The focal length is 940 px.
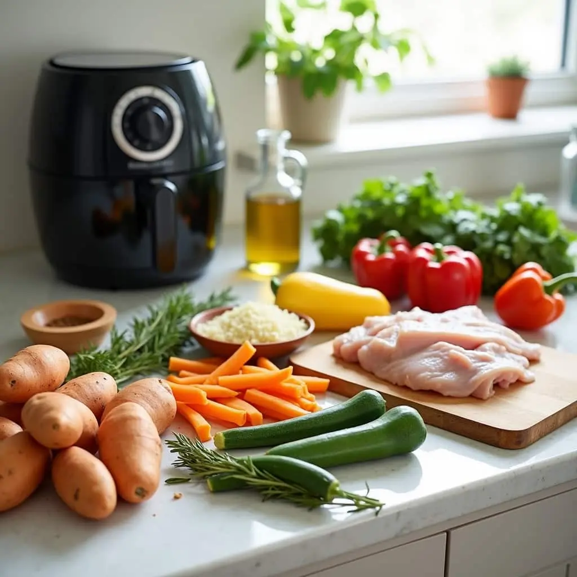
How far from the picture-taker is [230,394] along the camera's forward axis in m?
1.19

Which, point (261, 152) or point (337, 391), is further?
point (261, 152)

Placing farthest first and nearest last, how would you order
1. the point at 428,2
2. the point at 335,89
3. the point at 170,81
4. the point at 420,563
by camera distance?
1. the point at 428,2
2. the point at 335,89
3. the point at 170,81
4. the point at 420,563

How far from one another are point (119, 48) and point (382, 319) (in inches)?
32.5

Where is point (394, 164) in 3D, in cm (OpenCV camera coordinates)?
(25, -29, 219)

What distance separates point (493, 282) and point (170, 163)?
23.4 inches

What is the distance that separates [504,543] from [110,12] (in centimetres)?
122

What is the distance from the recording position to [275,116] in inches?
86.9

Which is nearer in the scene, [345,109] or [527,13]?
[345,109]

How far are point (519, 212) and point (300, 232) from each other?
41 centimetres

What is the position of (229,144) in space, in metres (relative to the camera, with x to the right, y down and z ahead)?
(-0.13, -0.31, 2.00)

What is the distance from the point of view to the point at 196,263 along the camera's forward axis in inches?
64.4

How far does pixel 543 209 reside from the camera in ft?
5.48

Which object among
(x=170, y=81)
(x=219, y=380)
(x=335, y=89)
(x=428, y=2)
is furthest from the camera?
(x=428, y=2)

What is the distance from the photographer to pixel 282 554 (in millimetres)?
896

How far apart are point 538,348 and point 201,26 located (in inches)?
38.6

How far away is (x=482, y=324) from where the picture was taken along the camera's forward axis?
4.31 ft

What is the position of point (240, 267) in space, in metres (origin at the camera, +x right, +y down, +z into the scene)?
(-0.09, -0.04, 1.78)

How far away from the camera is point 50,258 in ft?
5.32

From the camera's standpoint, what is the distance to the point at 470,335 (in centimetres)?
126

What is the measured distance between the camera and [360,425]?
1081 millimetres

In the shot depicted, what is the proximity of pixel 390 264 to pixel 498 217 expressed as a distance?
233 millimetres
